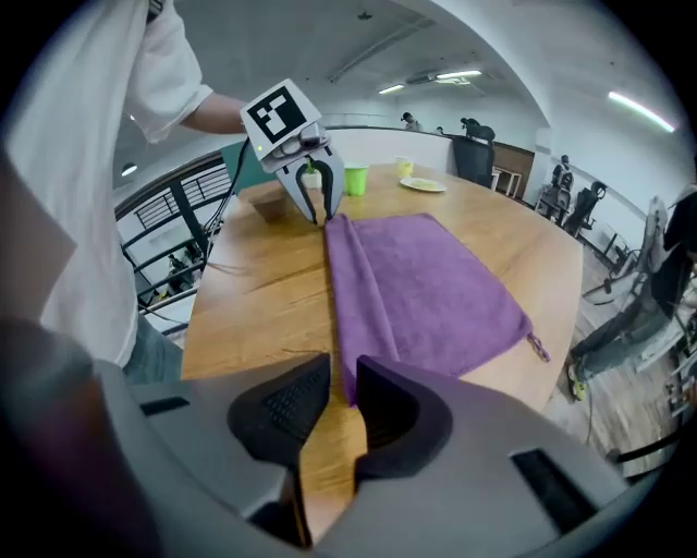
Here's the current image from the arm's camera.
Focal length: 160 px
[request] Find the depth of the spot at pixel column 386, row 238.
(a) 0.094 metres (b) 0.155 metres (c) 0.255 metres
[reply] (c) 0.255 metres
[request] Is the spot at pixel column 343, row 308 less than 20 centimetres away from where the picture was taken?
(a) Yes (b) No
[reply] (a) Yes
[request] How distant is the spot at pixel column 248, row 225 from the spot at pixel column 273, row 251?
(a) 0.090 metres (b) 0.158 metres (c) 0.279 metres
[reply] (b) 0.158 metres
